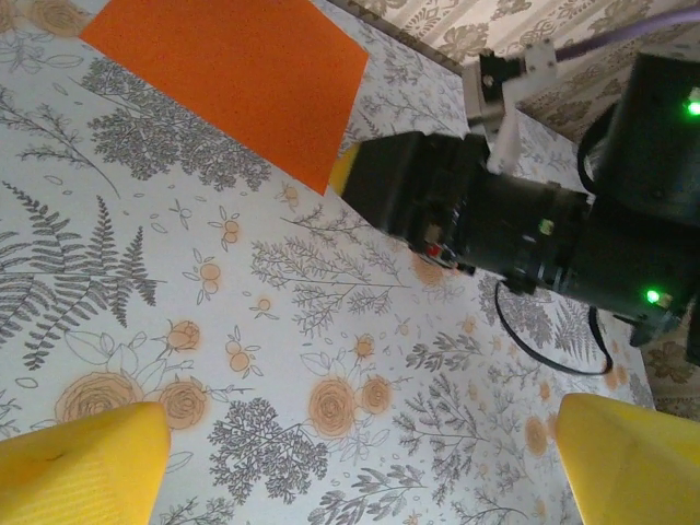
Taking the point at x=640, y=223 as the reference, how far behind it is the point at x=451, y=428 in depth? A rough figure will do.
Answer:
About 174 mm.
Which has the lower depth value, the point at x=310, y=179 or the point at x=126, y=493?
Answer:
The point at x=126, y=493.
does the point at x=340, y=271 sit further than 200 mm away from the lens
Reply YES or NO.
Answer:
YES.
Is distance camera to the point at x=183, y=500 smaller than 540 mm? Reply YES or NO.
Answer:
YES.
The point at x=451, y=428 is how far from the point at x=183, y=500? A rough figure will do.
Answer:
About 228 mm.
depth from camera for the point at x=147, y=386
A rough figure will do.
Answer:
About 237 mm.
